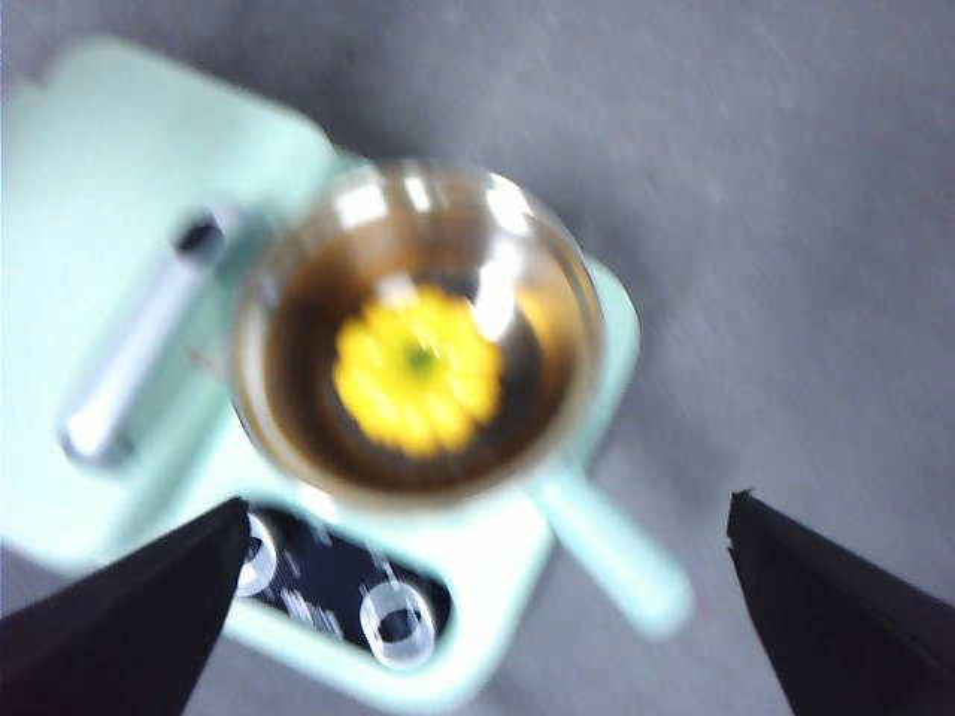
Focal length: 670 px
Which side of the fingers is the point at (x=418, y=370) on, and how far over? No need to be exact.
Answer:
33 millimeters to the left
I need the approach-axis distance from the fingertips to the point at (x=418, y=370). No need to be exact.
Answer:
178 millimeters
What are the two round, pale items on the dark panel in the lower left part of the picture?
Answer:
Control knobs
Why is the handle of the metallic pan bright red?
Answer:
The handle of the pan is not red; it is pale mint green.
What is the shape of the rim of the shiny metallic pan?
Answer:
The rim of the pan is circular.
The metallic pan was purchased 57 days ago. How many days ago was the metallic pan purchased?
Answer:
The metallic pan was purchased 57 days ago.
